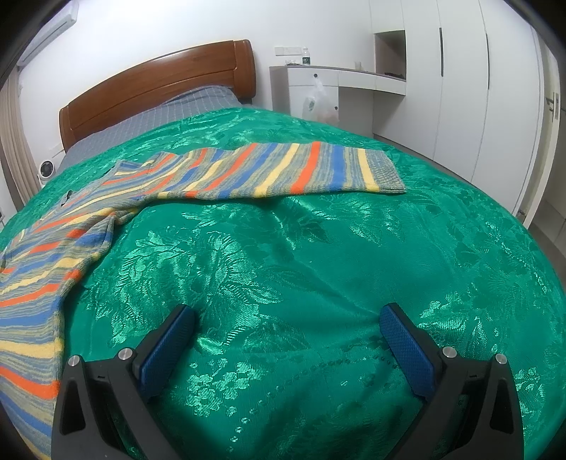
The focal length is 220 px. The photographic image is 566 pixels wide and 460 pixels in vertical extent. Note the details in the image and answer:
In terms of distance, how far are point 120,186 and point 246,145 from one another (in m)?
0.20

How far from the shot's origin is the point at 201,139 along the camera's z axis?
0.39 meters

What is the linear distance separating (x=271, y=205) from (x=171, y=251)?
0.284 feet

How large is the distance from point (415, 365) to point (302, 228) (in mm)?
109

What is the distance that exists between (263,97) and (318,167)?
1.89 metres

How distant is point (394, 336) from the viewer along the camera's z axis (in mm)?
83

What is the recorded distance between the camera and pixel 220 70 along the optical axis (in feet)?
4.15

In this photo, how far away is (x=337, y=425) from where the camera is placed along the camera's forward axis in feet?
0.20

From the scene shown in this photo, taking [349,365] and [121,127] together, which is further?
[121,127]

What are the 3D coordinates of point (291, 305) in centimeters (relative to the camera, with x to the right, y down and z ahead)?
(0.3, 3.1, 10.5)

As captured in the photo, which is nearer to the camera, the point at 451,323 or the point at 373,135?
the point at 451,323

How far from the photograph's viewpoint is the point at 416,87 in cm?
131.6

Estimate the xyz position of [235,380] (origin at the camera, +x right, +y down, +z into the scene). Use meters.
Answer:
(-0.021, 0.058, 0.077)

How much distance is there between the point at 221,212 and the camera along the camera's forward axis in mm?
169

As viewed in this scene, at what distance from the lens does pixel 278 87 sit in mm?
1439

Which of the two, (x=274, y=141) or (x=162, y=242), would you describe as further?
(x=274, y=141)

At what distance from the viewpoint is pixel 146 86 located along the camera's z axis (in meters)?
1.11
